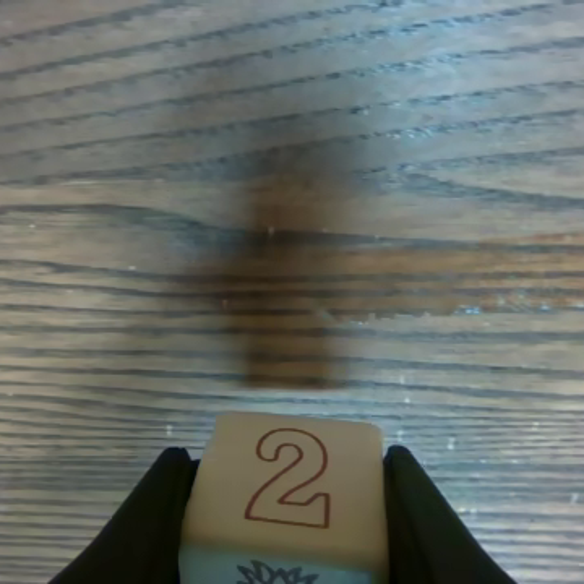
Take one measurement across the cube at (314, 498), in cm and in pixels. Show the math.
True size ≈ 2.8 cm
Edges: (190, 498), (383, 498)
Apparent size = 383 - 190 = 193 px
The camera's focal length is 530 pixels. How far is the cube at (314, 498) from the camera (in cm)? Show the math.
Depth = focal length · true size / apparent size = 530 · 2.8 / 193 = 7.7 cm
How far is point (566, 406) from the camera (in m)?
0.129
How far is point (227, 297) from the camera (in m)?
0.128
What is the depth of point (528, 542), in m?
0.139
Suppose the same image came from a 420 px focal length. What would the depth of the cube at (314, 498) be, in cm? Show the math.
Depth = focal length · true size / apparent size = 420 · 2.8 / 193 = 6.1 cm
